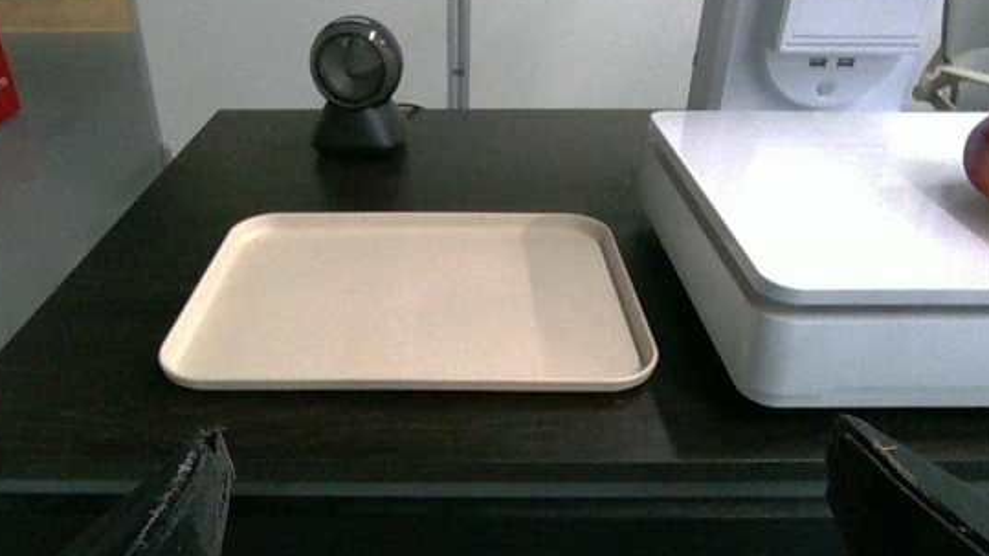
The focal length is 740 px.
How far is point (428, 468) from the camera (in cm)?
38.4
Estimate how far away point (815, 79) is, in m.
0.650
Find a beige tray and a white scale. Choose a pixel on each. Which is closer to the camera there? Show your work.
Beige tray: at (309, 300), depth ≈ 51.5 cm
White scale: at (925, 322), depth ≈ 36.7 cm
Depths: 36.7 < 51.5
Closer to the camera: white scale
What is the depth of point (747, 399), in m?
0.419
